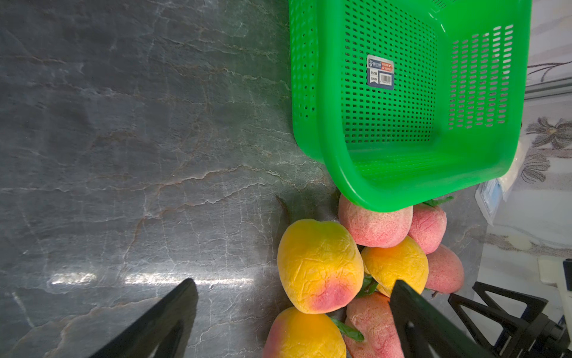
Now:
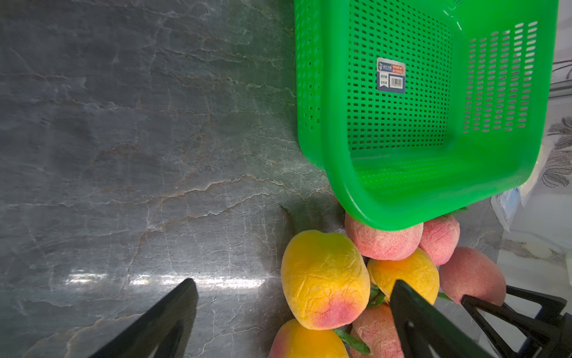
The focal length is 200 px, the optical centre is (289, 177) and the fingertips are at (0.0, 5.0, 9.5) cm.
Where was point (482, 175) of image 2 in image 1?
[465, 166]
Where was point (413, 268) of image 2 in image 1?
[403, 255]
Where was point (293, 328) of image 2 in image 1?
[289, 315]
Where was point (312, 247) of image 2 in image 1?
[307, 233]
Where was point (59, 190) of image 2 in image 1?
[55, 175]
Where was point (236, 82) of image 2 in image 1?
[232, 73]
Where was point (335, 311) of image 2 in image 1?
[331, 293]
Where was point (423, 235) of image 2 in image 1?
[413, 224]
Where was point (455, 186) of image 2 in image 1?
[441, 175]
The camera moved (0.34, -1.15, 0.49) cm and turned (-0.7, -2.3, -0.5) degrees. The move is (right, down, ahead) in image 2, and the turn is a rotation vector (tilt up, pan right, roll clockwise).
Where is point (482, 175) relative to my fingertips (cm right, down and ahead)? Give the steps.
In image 1: (465, 166)
Lens distortion: small
Without the rotation = (465, 166) rotated by (0.7, 2.3, 0.5) degrees = (480, 165)
Shift in y = 165 − 175 = -10 px
Pixels from centre = 165 − 177 = -12 px
Depth = (focal length × move down − pixels from centre × move ahead) / shift = (200 × (-1.15) − (-12) × 0.49) / (-10) = (-230 − (-5.88)) / (-10) = -224.12 / (-10) = 22.4 cm
Right of the camera = (x − centre x) × depth / focal length = (482 − 289) × 22.4 / 200 = 21.6 cm
Down from the camera = (y − centre y) × depth / focal length = (175 − 177) × 22.4 / 200 = -0.2 cm
From the fingertips = (right, down, depth) − fingertips = (21.6, -0.2, 22.4) − (0.0, 5.0, 9.5) = (21.6, -5.2, 12.9) cm
Is that point where the fingertips would close? no
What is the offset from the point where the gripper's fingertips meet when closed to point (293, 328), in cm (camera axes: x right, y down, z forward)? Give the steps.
In image 1: (289, 315)
Lens distortion: small
Without the rotation = (289, 315) rotated by (0.7, 2.3, 0.5) degrees = (296, 312)
Shift in y = 312 − 328 = -16 px
Pixels from centre = 312 − 177 = 135 px
Depth = (focal length × move down − pixels from centre × move ahead) / shift = (200 × (-1.15) − 135 × 0.49) / (-16) = (-230 − 66.15) / (-16) = -296.15 / (-16) = 18.5 cm
Right of the camera ≈ 0.3 cm
Down from the camera ≈ 13.1 cm
From the fingertips = (right, down, depth) − fingertips = (0.3, 13.1, 18.5) − (0.0, 5.0, 9.5) = (0.3, 8.1, 9.0) cm
Is that point where the fingertips would close? no
